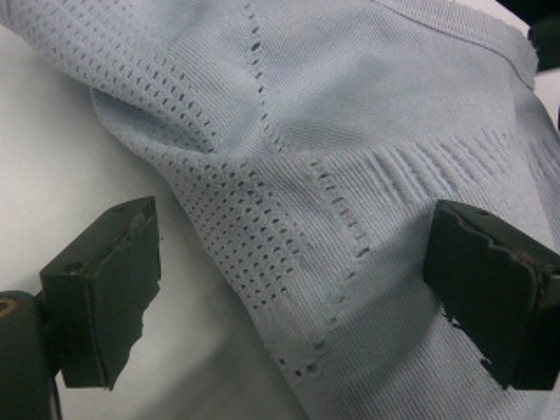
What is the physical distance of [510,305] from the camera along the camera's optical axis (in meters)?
0.073

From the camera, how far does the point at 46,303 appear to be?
6.1 centimetres

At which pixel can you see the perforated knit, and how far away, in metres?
[256, 228], 0.099 metres

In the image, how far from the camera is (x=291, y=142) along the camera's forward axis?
105 mm

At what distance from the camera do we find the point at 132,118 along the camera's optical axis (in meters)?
0.112

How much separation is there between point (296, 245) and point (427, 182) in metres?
0.038

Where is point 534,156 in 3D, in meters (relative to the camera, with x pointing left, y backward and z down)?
(-0.087, -0.134, -0.018)

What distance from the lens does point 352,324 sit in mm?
97

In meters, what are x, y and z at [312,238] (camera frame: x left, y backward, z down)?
(-0.008, -0.097, 0.007)

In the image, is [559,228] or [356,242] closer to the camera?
[356,242]

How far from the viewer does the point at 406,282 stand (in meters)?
0.099

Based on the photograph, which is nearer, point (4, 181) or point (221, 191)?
point (221, 191)

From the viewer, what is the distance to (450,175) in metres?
0.102

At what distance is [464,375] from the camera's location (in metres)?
0.100

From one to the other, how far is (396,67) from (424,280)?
2.64 inches

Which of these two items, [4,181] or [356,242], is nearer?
[356,242]

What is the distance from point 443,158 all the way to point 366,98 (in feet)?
0.093

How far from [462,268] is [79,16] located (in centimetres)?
11.6
